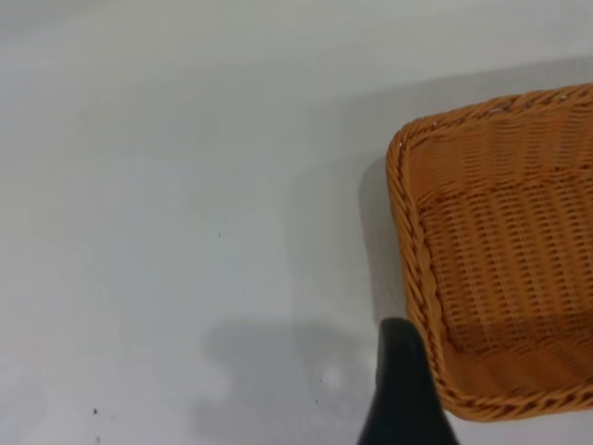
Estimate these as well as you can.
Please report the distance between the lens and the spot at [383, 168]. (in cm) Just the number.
47.6

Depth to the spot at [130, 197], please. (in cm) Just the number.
46.8

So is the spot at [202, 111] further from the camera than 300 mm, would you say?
Yes.

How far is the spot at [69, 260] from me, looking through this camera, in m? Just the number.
0.455

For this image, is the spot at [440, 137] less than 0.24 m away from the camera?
No.

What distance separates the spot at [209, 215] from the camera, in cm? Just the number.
46.5

